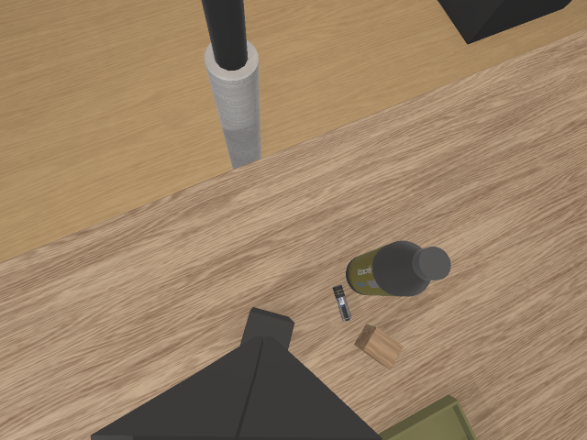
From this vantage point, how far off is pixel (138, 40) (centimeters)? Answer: 123.7
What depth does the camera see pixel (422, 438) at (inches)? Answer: 16.1
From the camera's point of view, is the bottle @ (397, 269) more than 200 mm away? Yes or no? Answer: yes
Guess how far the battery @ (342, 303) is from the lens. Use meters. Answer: 0.430
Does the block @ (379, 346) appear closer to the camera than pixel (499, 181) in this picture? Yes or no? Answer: yes
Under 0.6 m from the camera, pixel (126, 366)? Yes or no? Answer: yes
